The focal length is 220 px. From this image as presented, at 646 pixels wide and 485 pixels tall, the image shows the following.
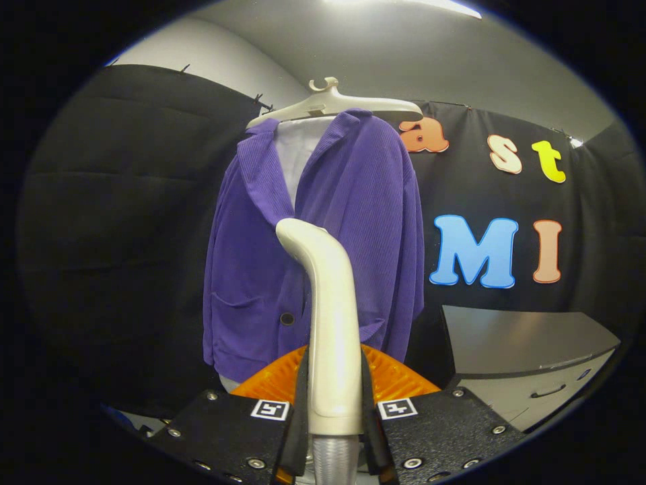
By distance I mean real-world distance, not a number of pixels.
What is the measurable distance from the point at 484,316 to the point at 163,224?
1.070 m

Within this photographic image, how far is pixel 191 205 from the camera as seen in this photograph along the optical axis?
0.791 metres

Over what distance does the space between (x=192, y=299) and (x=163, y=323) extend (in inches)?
7.33

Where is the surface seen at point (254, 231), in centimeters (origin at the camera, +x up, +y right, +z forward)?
(2.1, -11.0, 34.1)

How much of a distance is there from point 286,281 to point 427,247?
64.4 centimetres

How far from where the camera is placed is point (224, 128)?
0.904 m

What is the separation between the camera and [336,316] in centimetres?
12.2

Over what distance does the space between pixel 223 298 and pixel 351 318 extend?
1.019 ft

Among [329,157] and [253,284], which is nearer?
[329,157]

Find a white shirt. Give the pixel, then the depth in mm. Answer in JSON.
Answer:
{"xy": [298, 151], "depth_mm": 343}

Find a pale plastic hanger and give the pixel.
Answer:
[333, 101]

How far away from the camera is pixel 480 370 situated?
203 mm

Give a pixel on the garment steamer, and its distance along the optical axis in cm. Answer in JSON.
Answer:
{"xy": [330, 316], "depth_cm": 12.3}

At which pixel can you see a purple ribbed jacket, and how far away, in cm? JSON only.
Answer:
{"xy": [353, 221], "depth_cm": 29.0}

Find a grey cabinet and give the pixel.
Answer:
(521, 344)

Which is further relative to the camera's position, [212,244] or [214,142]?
[214,142]

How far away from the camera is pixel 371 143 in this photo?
29.2 cm

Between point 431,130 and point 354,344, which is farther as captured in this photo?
point 431,130

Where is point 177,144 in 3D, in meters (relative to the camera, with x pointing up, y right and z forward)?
(0.480, -0.618, 0.694)

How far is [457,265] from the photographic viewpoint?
709 mm

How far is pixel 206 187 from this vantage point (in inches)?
33.40

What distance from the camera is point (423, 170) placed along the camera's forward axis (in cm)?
80.6
